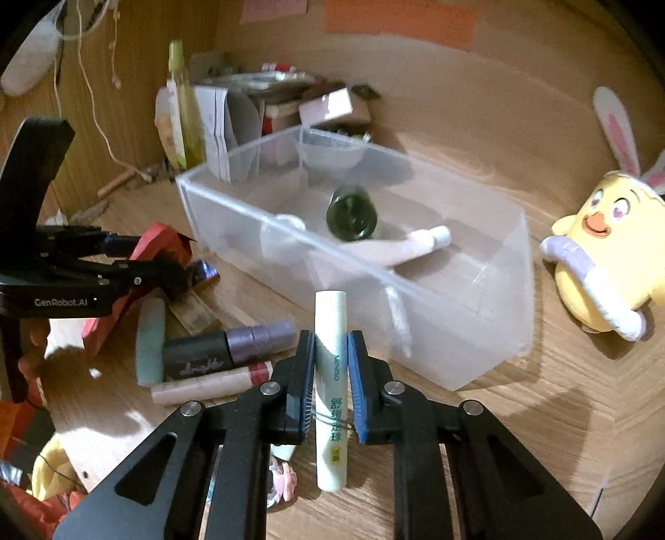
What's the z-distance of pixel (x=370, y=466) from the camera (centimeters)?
11.7

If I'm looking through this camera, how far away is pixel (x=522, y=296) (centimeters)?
11.8

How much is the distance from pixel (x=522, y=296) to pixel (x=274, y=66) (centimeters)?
44.9

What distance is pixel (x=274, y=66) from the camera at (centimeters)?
30.8

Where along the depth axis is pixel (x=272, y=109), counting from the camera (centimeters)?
27.1

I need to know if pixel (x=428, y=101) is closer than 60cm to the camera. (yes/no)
yes

